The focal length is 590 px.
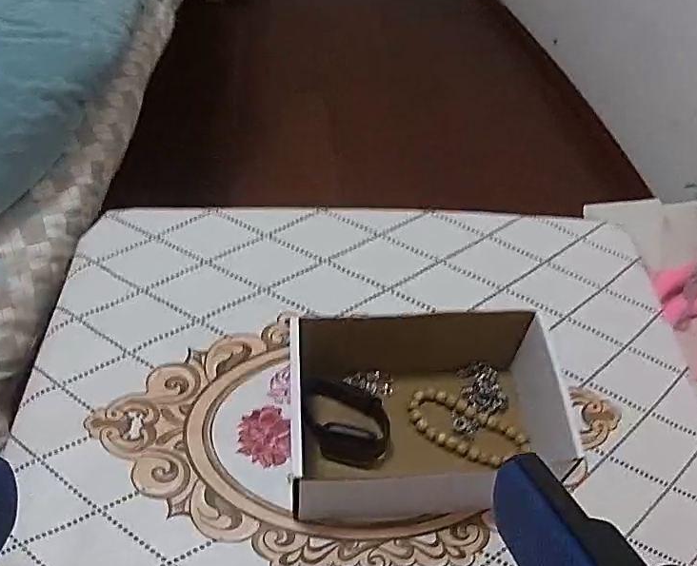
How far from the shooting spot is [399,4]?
2098 millimetres

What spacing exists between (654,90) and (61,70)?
121.5 cm

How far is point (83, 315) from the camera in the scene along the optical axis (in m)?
0.459

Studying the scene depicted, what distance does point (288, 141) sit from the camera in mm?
1405

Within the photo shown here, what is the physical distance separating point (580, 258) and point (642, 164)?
899 mm

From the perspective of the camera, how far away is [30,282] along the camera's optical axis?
490 mm

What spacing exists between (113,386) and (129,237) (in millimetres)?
169

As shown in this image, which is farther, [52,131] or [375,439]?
[52,131]

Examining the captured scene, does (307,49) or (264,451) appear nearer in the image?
(264,451)

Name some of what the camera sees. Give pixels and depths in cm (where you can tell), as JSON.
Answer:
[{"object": "bead bracelet", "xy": [457, 426]}, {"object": "black band", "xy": [348, 423]}, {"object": "cardboard box", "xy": [400, 495], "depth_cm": 33.6}]

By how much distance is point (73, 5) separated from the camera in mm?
618

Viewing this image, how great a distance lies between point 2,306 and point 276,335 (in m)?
0.247

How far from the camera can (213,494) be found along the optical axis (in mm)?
369

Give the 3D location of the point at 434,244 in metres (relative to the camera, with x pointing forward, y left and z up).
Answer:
(0.545, -0.081, 0.035)

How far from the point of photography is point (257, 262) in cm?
51.6

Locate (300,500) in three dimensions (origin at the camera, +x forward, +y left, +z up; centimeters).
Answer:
(33.7, 2.6, -13.2)

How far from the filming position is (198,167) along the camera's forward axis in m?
1.316

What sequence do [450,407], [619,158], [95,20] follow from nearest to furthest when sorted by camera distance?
[450,407], [95,20], [619,158]
